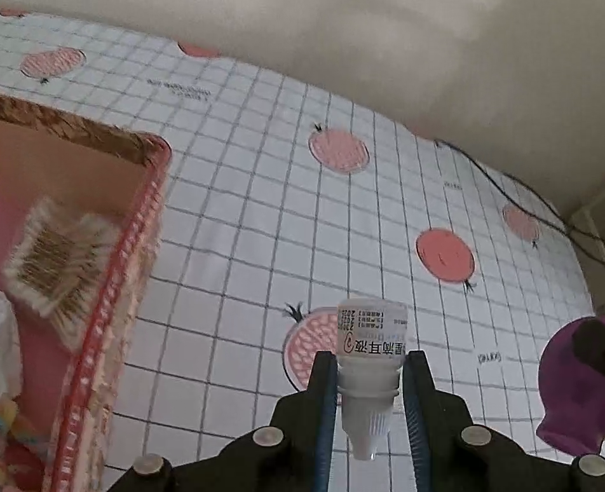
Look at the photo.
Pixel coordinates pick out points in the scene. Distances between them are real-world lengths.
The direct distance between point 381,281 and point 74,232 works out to 23cm.
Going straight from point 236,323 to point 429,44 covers 42cm.
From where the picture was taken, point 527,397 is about 29cm away.
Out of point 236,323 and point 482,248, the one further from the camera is point 482,248.
